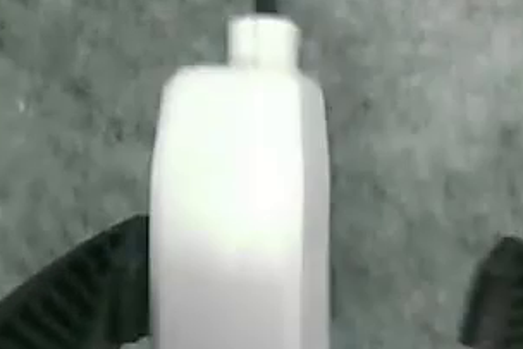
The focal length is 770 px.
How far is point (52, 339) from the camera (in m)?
0.099
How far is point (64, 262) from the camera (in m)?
0.113
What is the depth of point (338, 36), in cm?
12.5
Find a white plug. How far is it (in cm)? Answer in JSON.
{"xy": [239, 171], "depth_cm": 10.9}
